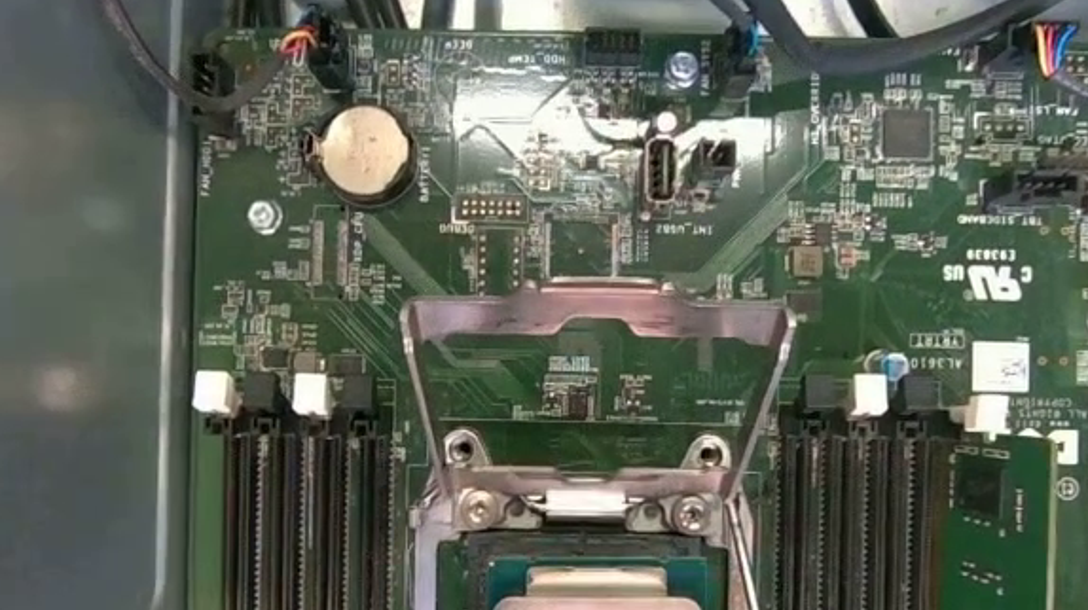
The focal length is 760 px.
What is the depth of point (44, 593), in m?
0.128
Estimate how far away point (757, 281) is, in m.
0.171
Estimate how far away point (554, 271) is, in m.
0.171
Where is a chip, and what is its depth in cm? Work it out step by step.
Position in the image: (905, 125)
Endpoints: (882, 134), (931, 134)
Size in pixels = 931 - 882 = 49 px
True size: about 1.1 cm
Depth = focal length * true size / size in pixels = 760 * 1.1 / 49 = 17.1 cm
